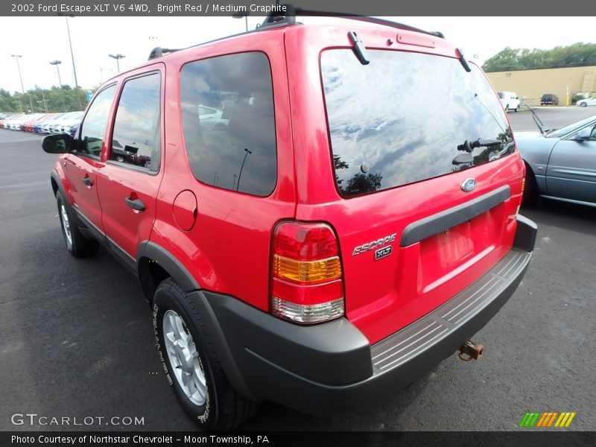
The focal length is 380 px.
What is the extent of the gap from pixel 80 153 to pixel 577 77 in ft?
225

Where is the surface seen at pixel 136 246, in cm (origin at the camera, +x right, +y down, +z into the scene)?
(-103, 15, 245)

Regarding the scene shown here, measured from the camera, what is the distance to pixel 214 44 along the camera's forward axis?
1.84 meters

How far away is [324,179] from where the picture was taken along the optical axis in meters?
1.43

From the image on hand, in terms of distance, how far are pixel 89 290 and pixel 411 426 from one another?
310 cm

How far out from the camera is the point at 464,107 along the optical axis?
2.06 metres

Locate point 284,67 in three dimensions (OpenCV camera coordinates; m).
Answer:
(-0.05, -0.59, 1.46)

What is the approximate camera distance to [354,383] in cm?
145

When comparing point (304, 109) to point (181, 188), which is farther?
point (181, 188)

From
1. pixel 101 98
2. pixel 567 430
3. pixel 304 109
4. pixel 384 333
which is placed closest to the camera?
pixel 304 109

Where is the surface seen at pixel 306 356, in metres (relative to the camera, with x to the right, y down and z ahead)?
(0.03, 0.50, 1.43)

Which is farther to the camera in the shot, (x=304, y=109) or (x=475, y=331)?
(x=475, y=331)

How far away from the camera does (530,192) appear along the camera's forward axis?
217 inches

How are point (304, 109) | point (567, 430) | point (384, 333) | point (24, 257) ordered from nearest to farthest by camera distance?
point (304, 109), point (384, 333), point (567, 430), point (24, 257)

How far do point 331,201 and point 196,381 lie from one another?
52.6 inches

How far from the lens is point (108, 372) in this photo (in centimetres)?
253

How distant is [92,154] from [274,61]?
7.94 feet

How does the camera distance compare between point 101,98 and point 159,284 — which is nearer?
point 159,284

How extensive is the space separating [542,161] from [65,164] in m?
5.85

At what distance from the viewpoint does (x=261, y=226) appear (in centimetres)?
149

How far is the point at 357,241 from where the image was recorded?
1.48m

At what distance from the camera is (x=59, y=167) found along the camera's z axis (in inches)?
164

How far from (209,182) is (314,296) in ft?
2.39
